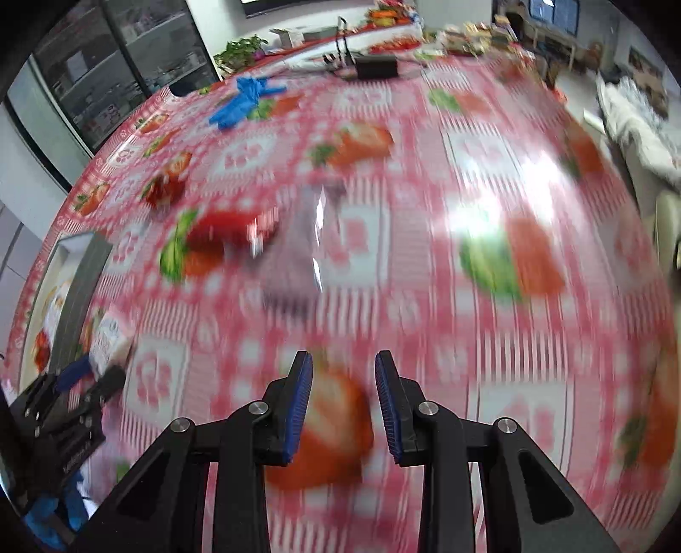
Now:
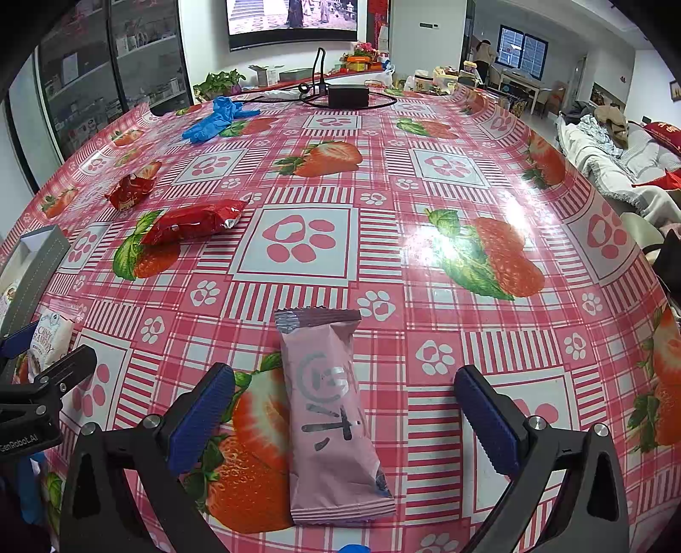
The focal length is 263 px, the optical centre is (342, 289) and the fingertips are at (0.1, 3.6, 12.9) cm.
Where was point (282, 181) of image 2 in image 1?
[316, 173]
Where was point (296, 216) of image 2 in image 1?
[331, 215]
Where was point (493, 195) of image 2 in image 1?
[525, 186]
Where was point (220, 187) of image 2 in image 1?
[254, 182]
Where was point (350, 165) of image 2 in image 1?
[382, 153]
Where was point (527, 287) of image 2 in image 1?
[547, 291]
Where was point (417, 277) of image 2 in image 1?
[443, 281]
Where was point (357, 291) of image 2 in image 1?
[387, 295]
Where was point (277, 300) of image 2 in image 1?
[316, 304]
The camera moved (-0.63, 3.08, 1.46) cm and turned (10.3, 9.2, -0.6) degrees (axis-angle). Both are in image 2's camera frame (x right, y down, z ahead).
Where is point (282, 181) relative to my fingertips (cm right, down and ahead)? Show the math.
Same point in image 1: (316, 173)
Lens distortion: small
Without the rotation = (316, 173) rotated by (-10.3, -9.2, 0.6) degrees = (276, 223)
Shift in y = 223 - 181 = 42 px
Pixels from centre = 223 - 289 = -66 px
Depth = (focal length · move down - pixels from centre · move ahead) / shift = (263 · 3.08 - (-66) · 1.46) / 42 = (810.04 - (-96.36)) / 42 = 906.4 / 42 = 21.6 cm
Right of the camera ≈ -5.3 cm
Down from the camera ≈ -9.7 cm
Offset = (right, down, depth) - fingertips = (-5.3, -9.7, 21.6) - (0.1, 3.6, 12.9) = (-5.4, -13.3, 8.7) cm
If I closed now, would that point be between the fingertips? no
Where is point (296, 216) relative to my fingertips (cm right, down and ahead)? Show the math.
Same point in image 1: (331, 215)
Lens distortion: small
Without the rotation = (331, 215) rotated by (-10.3, -9.2, 0.6) degrees = (290, 263)
Shift in y = 263 - 216 = 47 px
Pixels from centre = 263 - 289 = -26 px
Depth = (focal length · move down - pixels from centre · move ahead) / shift = (263 · 3.08 - (-26) · 1.46) / 47 = (810.04 - (-37.96)) / 47 = 848 / 47 = 18.0 cm
Right of the camera ≈ -3.3 cm
Down from the camera ≈ -5.2 cm
Offset = (right, down, depth) - fingertips = (-3.3, -5.2, 18.0) - (0.1, 3.6, 12.9) = (-3.4, -8.8, 5.1) cm
If I closed now, would that point be between the fingertips? no
